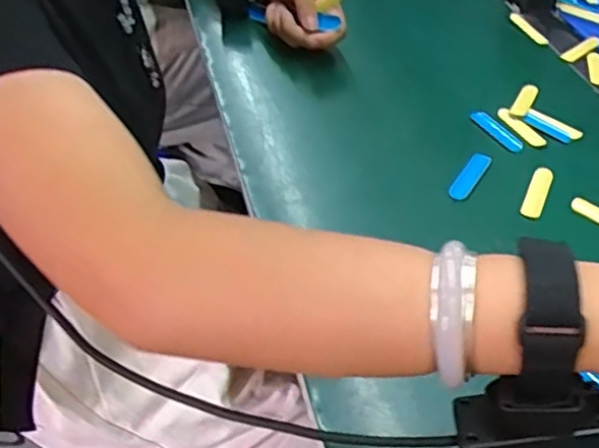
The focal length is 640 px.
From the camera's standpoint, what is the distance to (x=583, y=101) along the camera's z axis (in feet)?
1.856

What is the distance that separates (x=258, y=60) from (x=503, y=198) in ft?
0.919

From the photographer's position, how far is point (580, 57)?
63.0 centimetres

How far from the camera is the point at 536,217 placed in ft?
1.499

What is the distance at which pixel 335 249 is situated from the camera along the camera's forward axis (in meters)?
0.286

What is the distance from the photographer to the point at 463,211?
46.7 cm

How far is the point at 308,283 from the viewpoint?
0.286 m

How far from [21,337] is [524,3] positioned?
0.587m

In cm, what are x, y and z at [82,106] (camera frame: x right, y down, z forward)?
(-9.7, -5.3, 33.6)

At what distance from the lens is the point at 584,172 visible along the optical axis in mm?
489

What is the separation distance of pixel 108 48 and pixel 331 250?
32.2 centimetres

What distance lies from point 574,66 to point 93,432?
0.563 meters

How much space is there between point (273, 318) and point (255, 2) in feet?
1.616

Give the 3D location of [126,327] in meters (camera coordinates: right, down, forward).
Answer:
(-0.073, 0.047, 0.297)

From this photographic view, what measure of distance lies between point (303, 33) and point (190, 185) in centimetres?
20.8

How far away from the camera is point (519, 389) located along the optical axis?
25.0 cm

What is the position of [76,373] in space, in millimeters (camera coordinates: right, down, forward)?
(-183, 129, 576)

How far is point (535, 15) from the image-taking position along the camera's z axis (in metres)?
0.697
